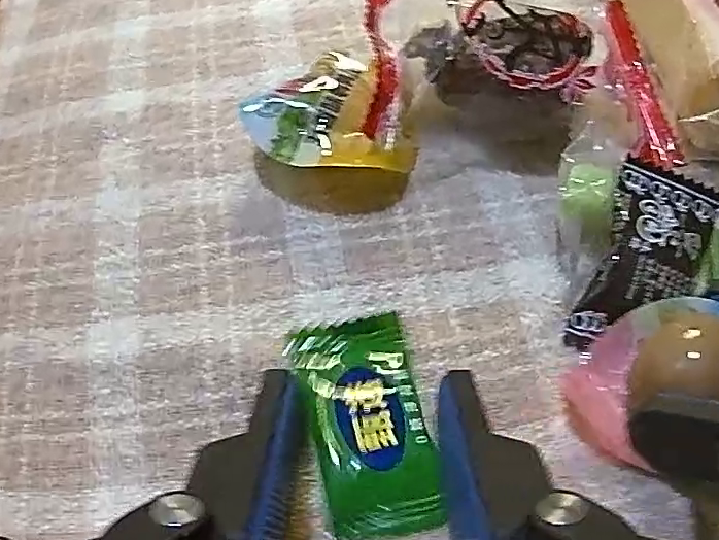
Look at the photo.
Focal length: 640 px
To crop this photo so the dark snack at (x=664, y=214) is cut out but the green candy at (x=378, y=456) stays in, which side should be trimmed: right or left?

Right.

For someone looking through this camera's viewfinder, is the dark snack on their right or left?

Right.

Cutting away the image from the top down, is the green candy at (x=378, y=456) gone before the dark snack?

No.

